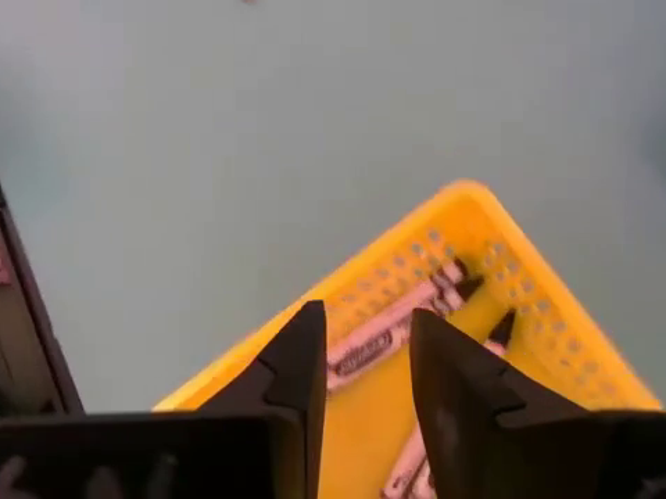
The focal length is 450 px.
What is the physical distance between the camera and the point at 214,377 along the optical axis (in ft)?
0.47

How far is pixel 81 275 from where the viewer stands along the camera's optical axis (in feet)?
0.82

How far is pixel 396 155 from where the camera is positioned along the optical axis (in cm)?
19.3

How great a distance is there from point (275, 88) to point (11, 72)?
0.630 ft

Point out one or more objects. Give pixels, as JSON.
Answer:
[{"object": "yellow tray", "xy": [490, 250]}]

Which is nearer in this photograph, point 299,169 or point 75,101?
point 299,169

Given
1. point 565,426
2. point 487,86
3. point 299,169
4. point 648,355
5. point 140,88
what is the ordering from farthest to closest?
point 140,88 → point 299,169 → point 487,86 → point 648,355 → point 565,426

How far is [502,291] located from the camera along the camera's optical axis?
0.16 meters

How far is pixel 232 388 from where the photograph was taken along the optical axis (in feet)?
0.21

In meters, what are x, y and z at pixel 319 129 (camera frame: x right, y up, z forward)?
(-0.006, 0.055, 0.206)

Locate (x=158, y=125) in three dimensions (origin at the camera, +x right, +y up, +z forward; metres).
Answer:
(-0.093, 0.066, 0.239)

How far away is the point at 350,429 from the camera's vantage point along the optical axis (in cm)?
17.9

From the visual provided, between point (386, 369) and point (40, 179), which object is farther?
point (40, 179)

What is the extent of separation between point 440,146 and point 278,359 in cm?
13.8

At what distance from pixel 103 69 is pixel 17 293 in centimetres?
14.1

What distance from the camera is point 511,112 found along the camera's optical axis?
178 mm

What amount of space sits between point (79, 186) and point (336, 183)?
156mm

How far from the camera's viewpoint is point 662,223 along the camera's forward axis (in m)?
0.16
